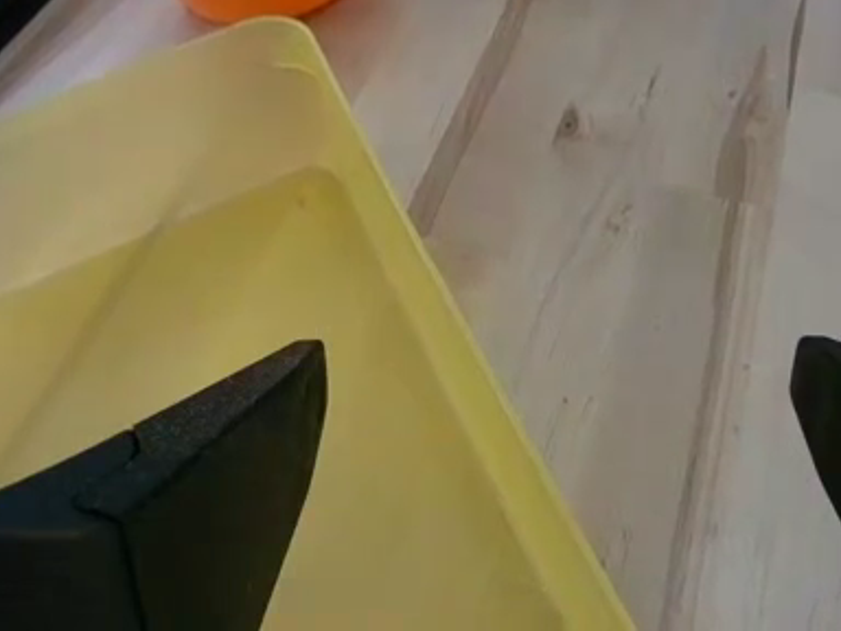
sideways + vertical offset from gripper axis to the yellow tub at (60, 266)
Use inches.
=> left: 6.9, then down: 1.7
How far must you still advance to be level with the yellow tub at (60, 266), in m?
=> 0.151
